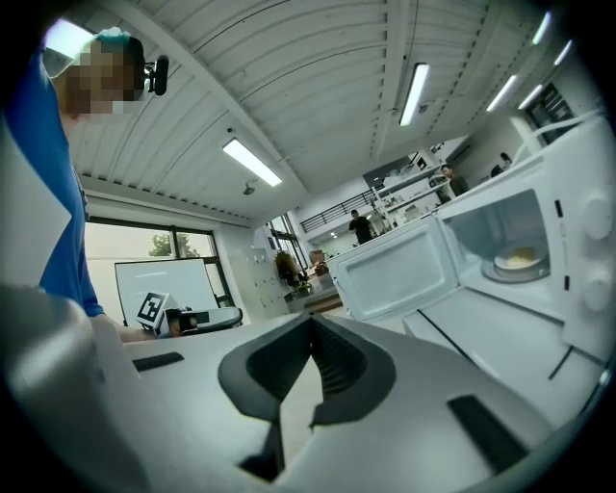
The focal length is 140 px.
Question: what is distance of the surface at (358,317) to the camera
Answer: 15.6 inches

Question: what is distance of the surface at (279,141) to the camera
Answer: 74.9 inches

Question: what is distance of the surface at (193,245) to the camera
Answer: 97.2 inches

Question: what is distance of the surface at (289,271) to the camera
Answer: 157.5 inches

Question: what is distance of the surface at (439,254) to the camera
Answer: 13.2 inches

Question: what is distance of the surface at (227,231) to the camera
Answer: 122.8 inches

